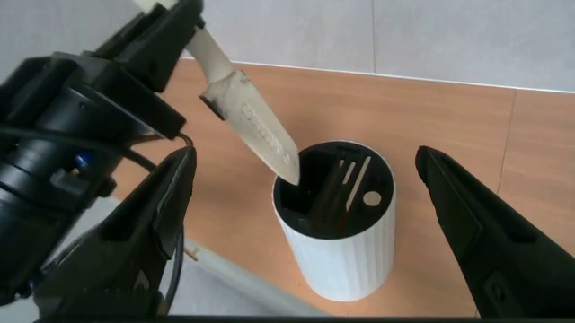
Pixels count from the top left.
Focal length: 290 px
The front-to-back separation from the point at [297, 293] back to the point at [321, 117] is 299 mm.
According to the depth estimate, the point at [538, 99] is 611 mm from the camera.
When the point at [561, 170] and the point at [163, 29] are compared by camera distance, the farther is the point at [561, 170].
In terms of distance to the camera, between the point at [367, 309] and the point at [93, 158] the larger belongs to the point at [367, 309].
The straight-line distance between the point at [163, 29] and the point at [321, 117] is 595 mm.
